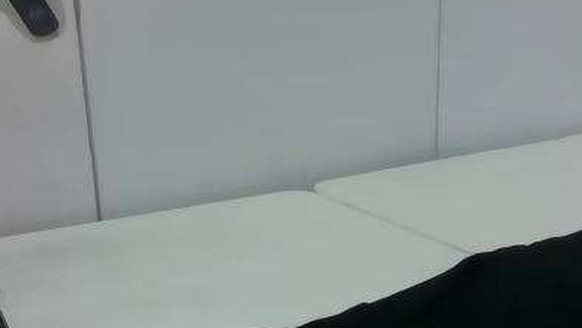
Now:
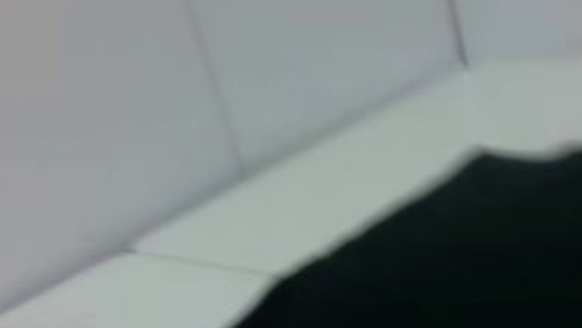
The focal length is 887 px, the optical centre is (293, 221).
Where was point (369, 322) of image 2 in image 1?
[577, 325]
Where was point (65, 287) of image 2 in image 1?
[241, 203]
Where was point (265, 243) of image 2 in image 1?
[458, 221]
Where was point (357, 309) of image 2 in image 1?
[564, 309]
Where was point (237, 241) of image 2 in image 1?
[427, 212]
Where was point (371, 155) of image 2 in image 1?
out of view
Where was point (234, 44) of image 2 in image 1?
[475, 21]
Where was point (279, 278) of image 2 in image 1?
[474, 256]
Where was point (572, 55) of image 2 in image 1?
out of view
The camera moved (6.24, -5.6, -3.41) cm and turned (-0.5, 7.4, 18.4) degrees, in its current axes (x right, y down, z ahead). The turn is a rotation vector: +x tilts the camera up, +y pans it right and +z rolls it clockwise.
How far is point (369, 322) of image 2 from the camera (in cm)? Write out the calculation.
Match in image 1: (577, 325)
Lens distortion: small
Without the rotation = (577, 325) rotated by (0.5, -7.4, -18.4) degrees = (473, 240)
Shift in x = 473 - 369 = 104 px
Pixels from centre = 473 - 293 = 180 px
Depth = (focal length * move right - pixels from centre * move ahead) / shift = (887 * 6.24 - 180 * (-3.41)) / 104 = (5534.88 - (-613.8)) / 104 = 6148.68 / 104 = 59.1 cm
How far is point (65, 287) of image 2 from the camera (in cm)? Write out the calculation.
Match in image 1: (241, 203)
Lens distortion: small
Without the rotation = (241, 203) rotated by (0.5, -7.4, -18.4) degrees = (122, 231)
Shift in x = 122 - 65 = 57 px
Pixels from centre = 122 - 293 = -171 px
Depth = (focal length * move right - pixels from centre * move ahead) / shift = (887 * 6.24 - (-171) * (-3.41)) / 57 = (5534.88 - 583.11) / 57 = 4951.77 / 57 = 86.9 cm
